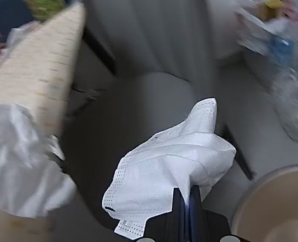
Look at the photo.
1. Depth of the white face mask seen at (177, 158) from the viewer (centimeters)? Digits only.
13.0
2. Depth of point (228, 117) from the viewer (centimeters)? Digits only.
108.8
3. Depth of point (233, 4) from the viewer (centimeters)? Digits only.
104.5
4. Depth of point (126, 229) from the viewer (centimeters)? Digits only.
14.7
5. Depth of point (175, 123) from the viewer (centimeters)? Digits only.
59.0
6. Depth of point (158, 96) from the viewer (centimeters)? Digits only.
68.7
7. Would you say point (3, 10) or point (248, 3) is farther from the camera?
point (248, 3)
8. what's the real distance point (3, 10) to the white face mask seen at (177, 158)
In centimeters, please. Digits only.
77.3
